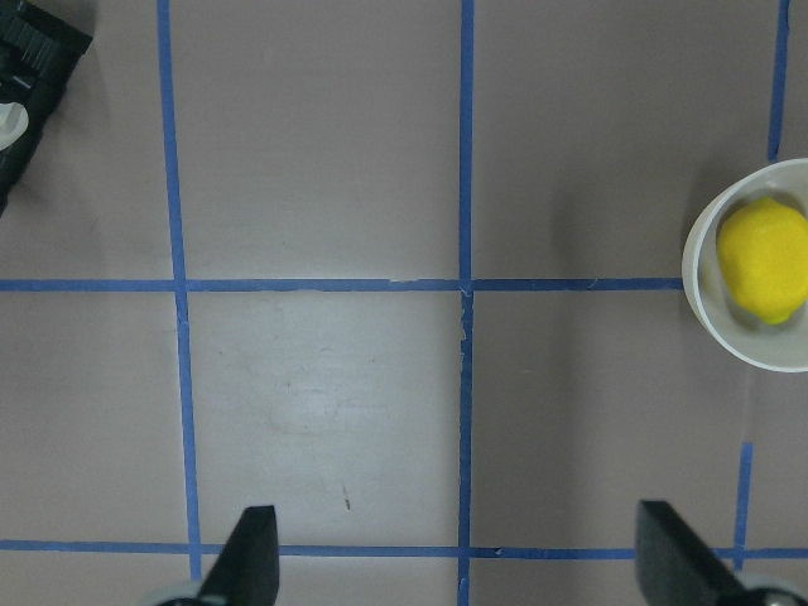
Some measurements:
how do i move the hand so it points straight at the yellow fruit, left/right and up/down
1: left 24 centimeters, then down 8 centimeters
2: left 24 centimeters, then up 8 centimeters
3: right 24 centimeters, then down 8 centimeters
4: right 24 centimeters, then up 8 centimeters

4

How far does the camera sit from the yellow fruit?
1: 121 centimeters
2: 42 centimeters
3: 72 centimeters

2

